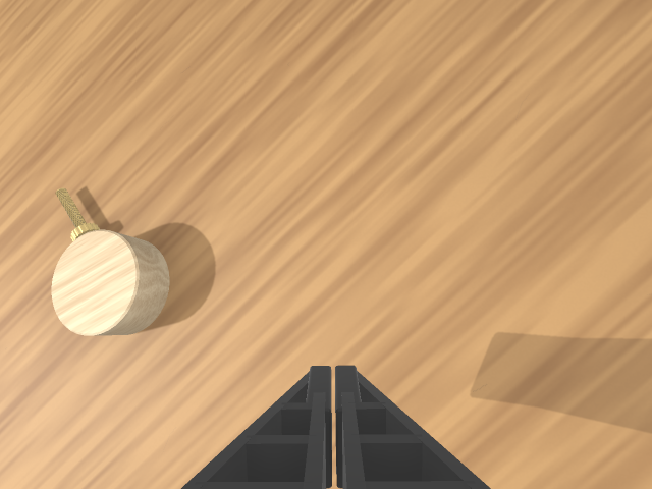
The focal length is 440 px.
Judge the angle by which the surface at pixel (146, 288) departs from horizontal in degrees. 90
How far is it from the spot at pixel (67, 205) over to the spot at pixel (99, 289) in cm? 5
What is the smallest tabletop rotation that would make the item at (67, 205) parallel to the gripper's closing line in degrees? 52
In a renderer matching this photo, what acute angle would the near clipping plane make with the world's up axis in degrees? 71
